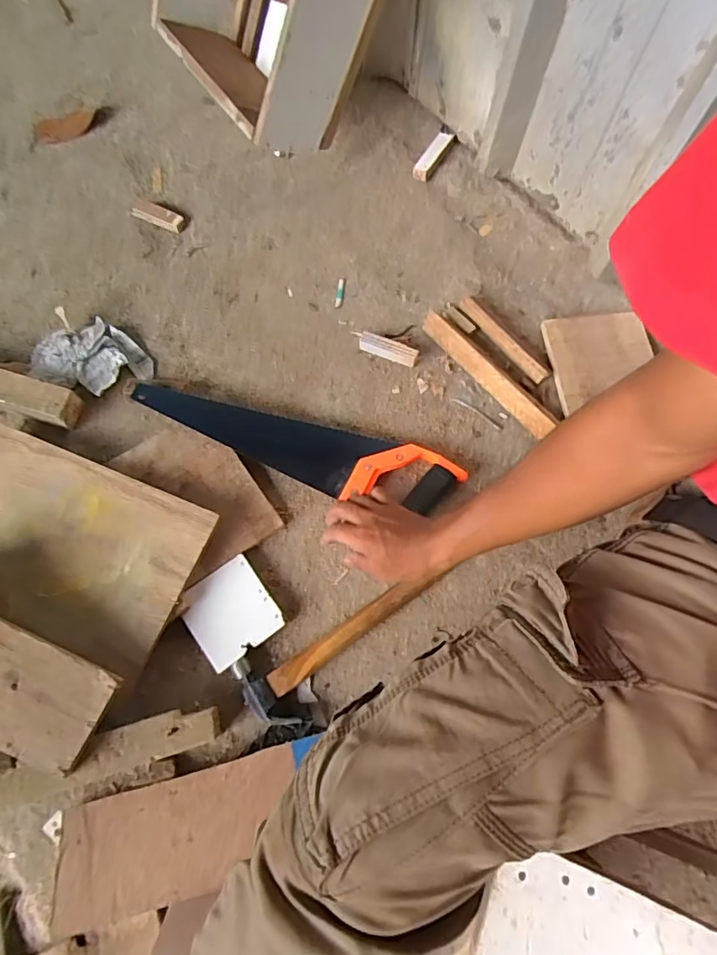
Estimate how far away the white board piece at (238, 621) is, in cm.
61.9
